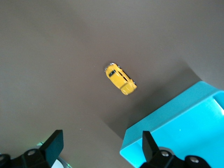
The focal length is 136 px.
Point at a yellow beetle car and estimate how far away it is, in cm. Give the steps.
Position in the image: (120, 79)
Endpoints: (107, 65), (132, 91)
Apparent span = sqrt((132 - 107)^2 + (91 - 65)^2) = 36 px
Real span ≈ 11.1 cm
Distance = focal length * real span / apparent span = 136 * 11.1 / 36 = 41.9 cm
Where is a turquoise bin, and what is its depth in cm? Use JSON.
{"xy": [182, 129], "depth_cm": 45.7}
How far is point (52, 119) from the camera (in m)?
0.53
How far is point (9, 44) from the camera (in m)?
0.45
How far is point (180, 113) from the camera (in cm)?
33.7
